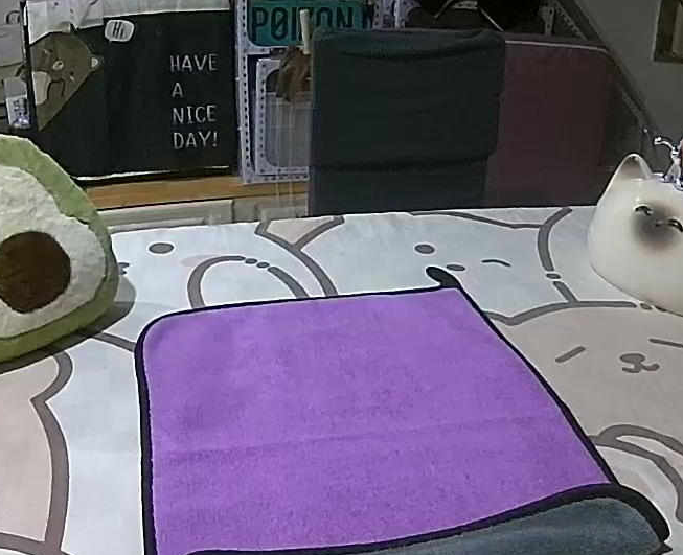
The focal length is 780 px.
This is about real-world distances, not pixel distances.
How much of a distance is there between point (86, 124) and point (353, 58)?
1150 millimetres

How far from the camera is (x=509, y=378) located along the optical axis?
56.9cm

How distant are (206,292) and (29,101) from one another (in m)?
1.743

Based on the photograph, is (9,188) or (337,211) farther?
(337,211)

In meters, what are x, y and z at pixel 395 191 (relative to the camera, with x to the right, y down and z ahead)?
(0.105, -0.167, 1.514)

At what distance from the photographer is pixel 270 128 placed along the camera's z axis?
2.266m

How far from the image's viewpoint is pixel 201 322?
626 mm

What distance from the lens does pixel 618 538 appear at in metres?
0.408

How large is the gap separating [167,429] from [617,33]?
2.286 m

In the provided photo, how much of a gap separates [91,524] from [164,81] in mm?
1946

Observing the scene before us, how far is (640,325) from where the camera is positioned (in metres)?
0.661

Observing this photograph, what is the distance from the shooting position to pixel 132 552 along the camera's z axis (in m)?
0.406

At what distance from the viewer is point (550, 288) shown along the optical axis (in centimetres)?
71.4

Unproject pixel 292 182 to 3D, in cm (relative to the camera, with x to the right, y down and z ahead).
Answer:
(-14.7, -28.9, 235.7)

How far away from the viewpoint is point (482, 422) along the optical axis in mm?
520

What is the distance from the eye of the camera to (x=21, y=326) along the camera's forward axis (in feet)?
1.816

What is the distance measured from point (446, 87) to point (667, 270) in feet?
2.777

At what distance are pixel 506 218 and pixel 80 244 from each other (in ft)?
1.553

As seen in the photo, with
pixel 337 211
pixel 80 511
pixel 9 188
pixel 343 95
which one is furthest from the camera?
pixel 337 211

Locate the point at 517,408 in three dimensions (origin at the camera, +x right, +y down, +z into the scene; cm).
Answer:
(12.4, 9.0, 53.7)

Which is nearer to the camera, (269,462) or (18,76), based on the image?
(269,462)

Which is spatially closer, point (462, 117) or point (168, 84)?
point (462, 117)

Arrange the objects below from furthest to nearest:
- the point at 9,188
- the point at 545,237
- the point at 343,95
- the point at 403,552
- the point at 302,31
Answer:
1. the point at 302,31
2. the point at 343,95
3. the point at 545,237
4. the point at 9,188
5. the point at 403,552
